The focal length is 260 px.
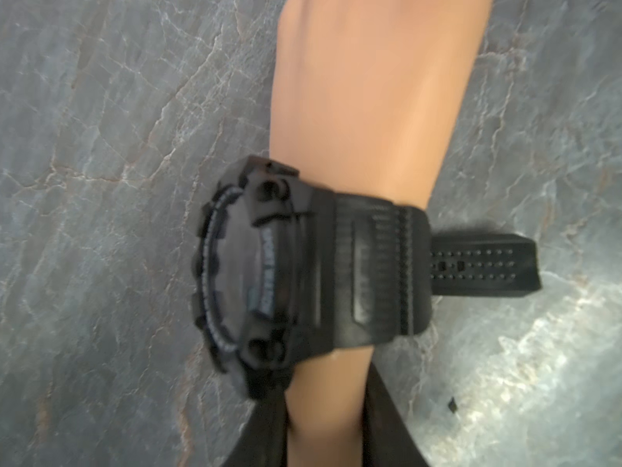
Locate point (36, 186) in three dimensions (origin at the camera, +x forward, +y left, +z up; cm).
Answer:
(19.2, 19.6, 3.2)

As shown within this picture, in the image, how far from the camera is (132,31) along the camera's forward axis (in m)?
0.170

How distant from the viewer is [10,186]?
200 mm

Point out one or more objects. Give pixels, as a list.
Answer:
- watch (263, 279)

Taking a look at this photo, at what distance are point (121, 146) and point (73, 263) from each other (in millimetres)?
80

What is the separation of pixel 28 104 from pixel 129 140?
0.108m

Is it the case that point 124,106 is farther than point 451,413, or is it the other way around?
point 124,106

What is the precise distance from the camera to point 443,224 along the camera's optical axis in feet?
0.361

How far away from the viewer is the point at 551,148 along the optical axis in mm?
100

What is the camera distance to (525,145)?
103 millimetres

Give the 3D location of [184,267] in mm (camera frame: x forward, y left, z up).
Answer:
(149, 71, -18)

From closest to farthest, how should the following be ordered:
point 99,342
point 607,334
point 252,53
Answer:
point 607,334 < point 252,53 < point 99,342

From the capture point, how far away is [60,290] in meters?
0.179

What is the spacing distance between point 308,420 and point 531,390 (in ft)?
0.305

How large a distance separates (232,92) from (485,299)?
0.155m

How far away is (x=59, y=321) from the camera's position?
0.178 m

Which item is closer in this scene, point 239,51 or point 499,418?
point 499,418

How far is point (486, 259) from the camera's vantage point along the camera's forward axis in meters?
0.094
